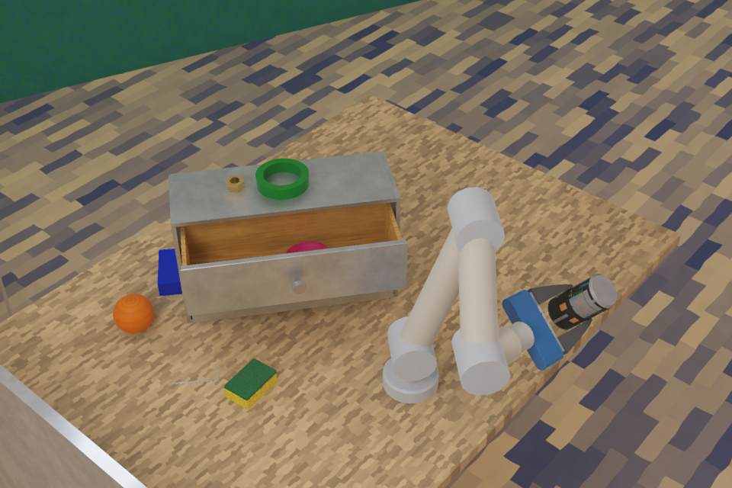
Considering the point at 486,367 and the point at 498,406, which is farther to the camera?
the point at 498,406

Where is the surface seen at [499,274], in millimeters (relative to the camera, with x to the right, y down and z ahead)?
(290, 67, 2132)

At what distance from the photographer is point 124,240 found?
339.9cm

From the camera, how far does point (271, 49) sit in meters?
4.417

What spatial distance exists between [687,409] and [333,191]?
1.446 metres

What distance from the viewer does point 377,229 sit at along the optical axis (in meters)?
2.003

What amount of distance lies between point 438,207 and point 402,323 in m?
0.551

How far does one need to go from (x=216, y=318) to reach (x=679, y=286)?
1.793m

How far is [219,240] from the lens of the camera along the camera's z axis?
194.8 centimetres

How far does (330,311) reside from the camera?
2.046 meters

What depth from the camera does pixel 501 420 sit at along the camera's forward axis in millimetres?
1825

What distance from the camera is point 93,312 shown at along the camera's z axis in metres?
2.047

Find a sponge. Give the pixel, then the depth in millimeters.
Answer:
[250, 383], 1851 millimeters

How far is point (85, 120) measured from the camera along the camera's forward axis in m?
3.977

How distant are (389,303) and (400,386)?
0.876ft

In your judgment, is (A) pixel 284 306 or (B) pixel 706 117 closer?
(A) pixel 284 306

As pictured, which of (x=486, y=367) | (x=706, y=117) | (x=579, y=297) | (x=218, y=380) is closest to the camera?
(x=486, y=367)

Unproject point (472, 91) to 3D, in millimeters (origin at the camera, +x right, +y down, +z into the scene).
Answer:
(448, -641, 4139)
